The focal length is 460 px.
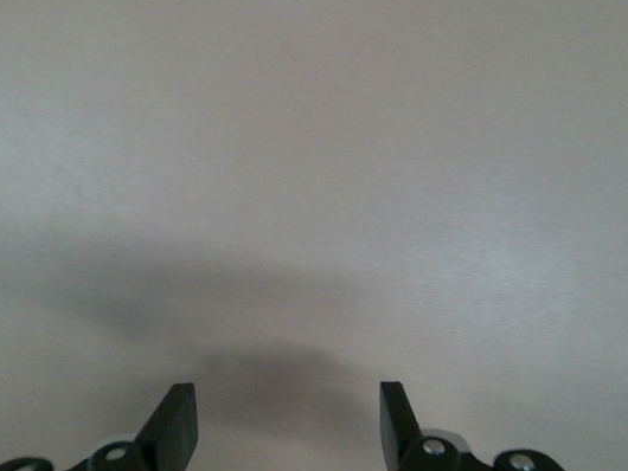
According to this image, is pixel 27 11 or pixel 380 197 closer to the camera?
pixel 380 197

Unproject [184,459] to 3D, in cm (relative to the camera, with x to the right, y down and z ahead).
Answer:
(-4.0, 7.0, 14.2)

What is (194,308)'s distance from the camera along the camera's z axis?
0.774ft

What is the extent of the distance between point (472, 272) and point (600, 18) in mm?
154

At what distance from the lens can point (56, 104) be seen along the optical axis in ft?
0.824

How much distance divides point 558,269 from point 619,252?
0.032 m

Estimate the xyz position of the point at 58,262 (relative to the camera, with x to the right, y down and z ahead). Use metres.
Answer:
(-0.135, 0.014, 0.242)

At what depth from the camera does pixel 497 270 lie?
0.230 metres

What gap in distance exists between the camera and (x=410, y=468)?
104 millimetres

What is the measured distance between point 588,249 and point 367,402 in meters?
0.135

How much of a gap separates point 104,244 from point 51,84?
0.096 m

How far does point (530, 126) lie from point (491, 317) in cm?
10.2

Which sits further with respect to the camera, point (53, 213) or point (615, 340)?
point (53, 213)

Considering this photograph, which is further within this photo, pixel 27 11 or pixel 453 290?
pixel 27 11

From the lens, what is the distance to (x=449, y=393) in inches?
8.87

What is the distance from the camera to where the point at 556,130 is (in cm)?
23.6

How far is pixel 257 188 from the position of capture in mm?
240

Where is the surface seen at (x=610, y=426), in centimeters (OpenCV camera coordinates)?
(14.4, 9.3, 22.0)

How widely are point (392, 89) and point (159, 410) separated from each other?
19.0 centimetres

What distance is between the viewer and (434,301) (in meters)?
0.230

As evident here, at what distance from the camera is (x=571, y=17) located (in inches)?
9.53
